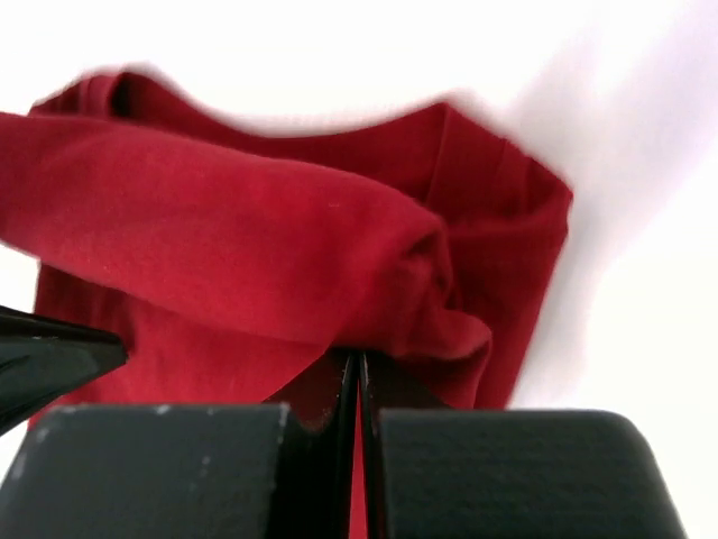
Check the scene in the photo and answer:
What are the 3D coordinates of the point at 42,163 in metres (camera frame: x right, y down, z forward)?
(-0.117, -0.039, 0.164)

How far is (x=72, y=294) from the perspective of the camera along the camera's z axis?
8.40 inches

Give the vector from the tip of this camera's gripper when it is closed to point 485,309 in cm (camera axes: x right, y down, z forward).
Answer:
(4.3, -0.4, 0.1)

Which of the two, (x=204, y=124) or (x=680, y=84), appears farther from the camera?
(x=204, y=124)

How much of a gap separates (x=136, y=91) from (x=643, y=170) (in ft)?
0.677

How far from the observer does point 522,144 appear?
0.477 ft

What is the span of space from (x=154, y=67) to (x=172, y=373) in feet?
0.446

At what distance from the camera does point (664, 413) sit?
0.480 feet

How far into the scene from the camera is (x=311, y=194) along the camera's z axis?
13.3 centimetres

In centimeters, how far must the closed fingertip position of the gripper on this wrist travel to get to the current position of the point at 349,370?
4.9

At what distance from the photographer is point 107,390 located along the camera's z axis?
0.212 metres

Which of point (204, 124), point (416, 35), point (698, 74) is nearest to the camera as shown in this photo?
point (698, 74)

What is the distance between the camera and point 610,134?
0.442ft

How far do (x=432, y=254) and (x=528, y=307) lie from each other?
0.043 m

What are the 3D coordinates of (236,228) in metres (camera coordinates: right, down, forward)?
(-0.038, -0.013, 0.136)

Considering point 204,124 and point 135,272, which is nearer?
point 135,272

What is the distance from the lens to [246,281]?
0.437 ft

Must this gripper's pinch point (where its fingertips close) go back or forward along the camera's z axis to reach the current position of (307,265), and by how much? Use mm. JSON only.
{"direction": "back", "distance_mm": 21}

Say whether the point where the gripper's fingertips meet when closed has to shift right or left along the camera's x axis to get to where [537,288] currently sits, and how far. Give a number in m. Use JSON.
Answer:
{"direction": "right", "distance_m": 0.060}

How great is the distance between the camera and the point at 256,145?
0.183 metres

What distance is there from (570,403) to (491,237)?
6.8 centimetres

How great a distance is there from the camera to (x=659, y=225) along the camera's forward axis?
135 mm

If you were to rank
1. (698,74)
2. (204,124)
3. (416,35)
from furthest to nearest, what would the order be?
(204,124) → (416,35) → (698,74)

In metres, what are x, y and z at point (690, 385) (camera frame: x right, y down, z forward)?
(0.106, 0.037, 0.142)

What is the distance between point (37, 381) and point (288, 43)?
16.6cm

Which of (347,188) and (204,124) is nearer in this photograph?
(347,188)

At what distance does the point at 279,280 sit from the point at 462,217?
0.213 ft
